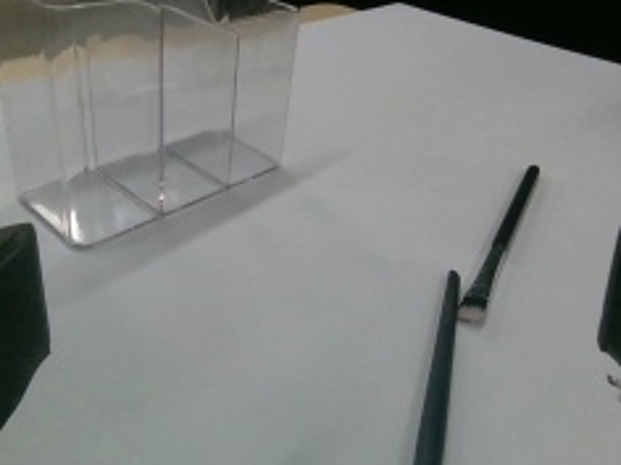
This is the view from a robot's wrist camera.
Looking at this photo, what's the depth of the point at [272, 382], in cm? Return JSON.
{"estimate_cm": 19.4}
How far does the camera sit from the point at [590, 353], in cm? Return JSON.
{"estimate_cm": 22.8}
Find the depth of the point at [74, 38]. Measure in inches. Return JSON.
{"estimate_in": 7.3}
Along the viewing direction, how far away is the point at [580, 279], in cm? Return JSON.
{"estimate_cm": 26.6}
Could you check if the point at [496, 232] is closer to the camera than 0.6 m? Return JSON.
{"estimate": true}
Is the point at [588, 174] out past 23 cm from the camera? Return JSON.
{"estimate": true}
